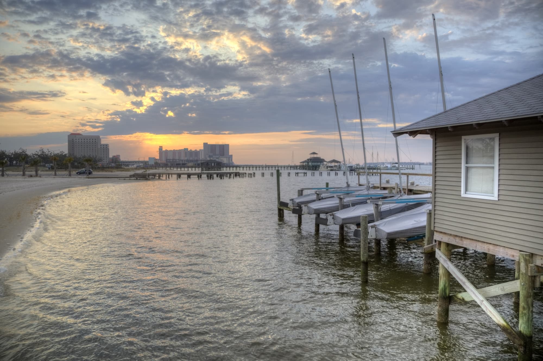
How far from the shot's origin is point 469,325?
910cm

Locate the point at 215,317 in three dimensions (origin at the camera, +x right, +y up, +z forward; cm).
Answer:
(-159, -385, 976)

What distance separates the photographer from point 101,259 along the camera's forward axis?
15.5m

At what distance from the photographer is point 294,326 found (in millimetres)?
9242

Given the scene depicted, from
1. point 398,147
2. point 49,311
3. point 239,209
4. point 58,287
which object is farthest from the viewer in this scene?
point 239,209

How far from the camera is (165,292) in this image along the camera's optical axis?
11.8m

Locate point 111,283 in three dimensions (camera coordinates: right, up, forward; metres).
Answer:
(-5.73, -3.70, 12.41)

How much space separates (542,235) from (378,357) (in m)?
4.25

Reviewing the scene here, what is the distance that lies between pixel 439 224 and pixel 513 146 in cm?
269

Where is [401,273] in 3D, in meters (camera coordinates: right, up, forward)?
(5.06, -3.60, 13.45)

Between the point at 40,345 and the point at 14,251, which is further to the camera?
the point at 14,251

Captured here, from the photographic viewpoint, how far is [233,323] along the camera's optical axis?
9.40 m

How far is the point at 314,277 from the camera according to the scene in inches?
519

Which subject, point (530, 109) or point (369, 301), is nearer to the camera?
point (530, 109)

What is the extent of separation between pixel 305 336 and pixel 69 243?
15.2m

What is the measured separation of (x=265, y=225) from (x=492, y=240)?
17.5 meters

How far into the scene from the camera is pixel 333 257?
1591cm

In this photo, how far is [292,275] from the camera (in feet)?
44.2

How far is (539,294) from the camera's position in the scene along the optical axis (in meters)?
10.9

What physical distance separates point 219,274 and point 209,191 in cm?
4200

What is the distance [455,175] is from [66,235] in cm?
2069

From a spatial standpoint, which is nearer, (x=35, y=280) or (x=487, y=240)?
(x=487, y=240)

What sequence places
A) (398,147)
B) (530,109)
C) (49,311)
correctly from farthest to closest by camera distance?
(398,147), (49,311), (530,109)
